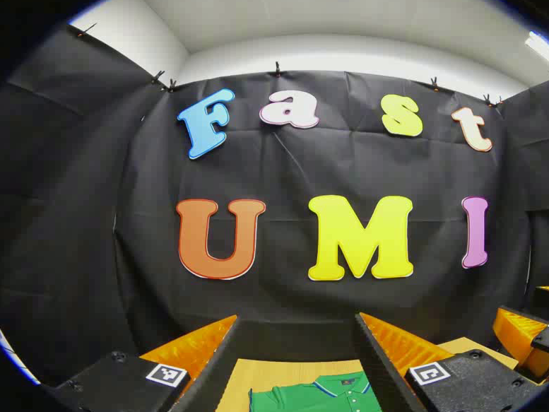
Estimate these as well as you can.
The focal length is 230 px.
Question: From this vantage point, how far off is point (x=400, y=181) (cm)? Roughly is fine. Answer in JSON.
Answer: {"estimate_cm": 68}

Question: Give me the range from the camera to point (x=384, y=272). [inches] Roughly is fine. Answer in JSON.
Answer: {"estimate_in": 24}

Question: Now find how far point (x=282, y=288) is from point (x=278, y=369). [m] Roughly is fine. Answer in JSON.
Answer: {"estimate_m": 0.31}

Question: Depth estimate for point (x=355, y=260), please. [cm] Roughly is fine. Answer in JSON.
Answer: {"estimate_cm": 63}

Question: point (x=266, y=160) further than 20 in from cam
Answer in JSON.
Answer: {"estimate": true}

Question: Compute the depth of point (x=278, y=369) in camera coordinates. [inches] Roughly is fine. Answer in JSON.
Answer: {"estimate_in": 21}

